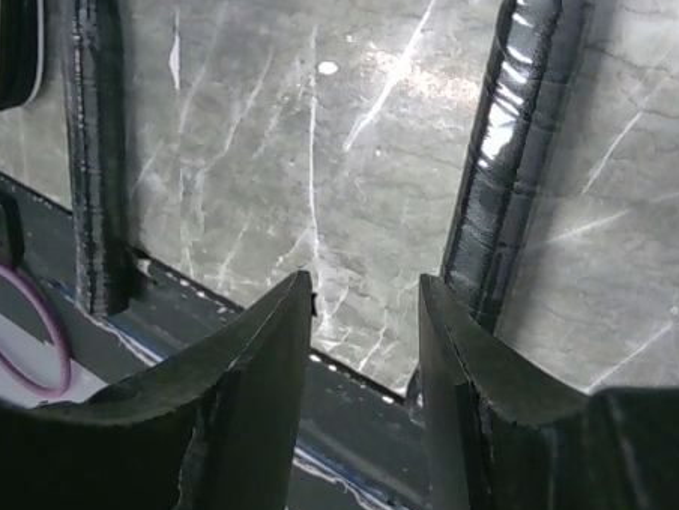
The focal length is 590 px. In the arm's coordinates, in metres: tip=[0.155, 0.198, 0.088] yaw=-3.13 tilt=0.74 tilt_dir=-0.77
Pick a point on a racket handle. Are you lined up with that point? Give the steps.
Racket handle: at (523, 81)
Going straight down, the gripper lands at: (464, 216)
Offset right in the image ≈ 0.017 m
Offset up in the image ≈ 0.045 m
Image right, in the arm's axes = (cos(yaw), sin(yaw)) = (cos(-3.13), sin(-3.13)) = (-1.000, -0.012)
Image up, in the arm's axes = (-sin(yaw), cos(yaw)) = (0.012, -1.000)
Move = offset right * image right + offset up * image up = 0.017 * (-1.000, -0.012) + 0.045 * (0.012, -1.000) = (-0.016, -0.045) m
Goal = tip + move = (0.155, 0.198) + (-0.016, -0.045) = (0.139, 0.153) m
Distance to move = sqrt((-0.016)^2 + (-0.045)^2) = 0.048 m
Lined up (within 0.02 m)? 0.048 >= 0.02, so no
